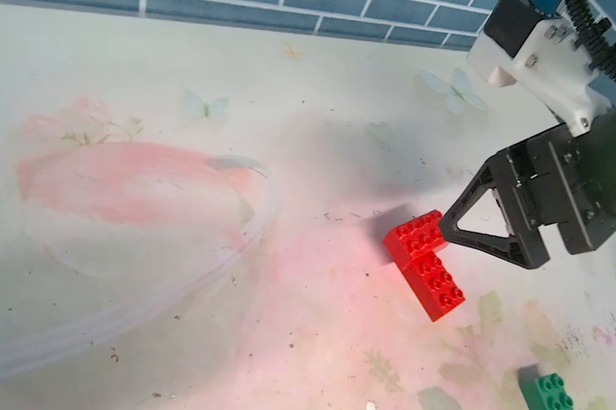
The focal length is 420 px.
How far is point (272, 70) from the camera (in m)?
0.447
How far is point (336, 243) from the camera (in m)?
0.369
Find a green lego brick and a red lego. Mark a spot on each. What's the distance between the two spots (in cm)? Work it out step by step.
Green lego brick: pixel (548, 401), depth ≈ 35.4 cm
Red lego: pixel (412, 241), depth ≈ 35.6 cm
Gap across the image ≈ 17.1 cm
Depth gap = 35.6 - 35.4 = 0.2 cm
Distance = sqrt(gap across the image^2 + depth gap^2) = sqrt(17.1^2 + 0.2^2) = 17.1 cm
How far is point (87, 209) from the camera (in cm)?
29.4
